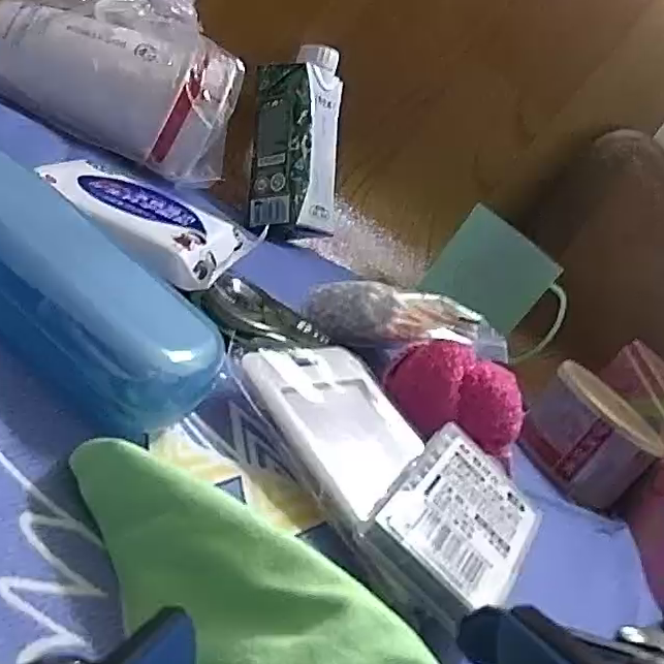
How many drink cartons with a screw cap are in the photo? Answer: There is one drink carton with a screw cap.
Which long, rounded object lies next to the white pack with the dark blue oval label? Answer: A long blue case lies next to the white pack.
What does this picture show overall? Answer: It shows a cluttered table with a blue case, a green cloth, a carton, a white pack, a fuzzy pink item and various packaged goods on a blue covering.
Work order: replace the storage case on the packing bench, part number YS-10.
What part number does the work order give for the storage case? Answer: YS-10
Work out whether the long blue hard case located at (52, 282) or the small green carton located at (299, 148) is the more distant one. Answer: the small green carton
